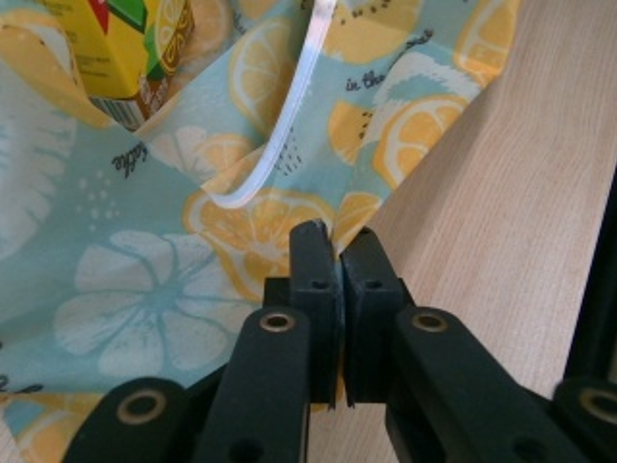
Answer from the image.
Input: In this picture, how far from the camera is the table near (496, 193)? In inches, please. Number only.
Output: 7.0
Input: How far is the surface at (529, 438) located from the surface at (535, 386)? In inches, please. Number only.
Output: 4.8
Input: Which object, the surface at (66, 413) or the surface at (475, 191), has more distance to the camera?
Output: surface at (475, 191)
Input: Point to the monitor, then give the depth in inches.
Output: not visible
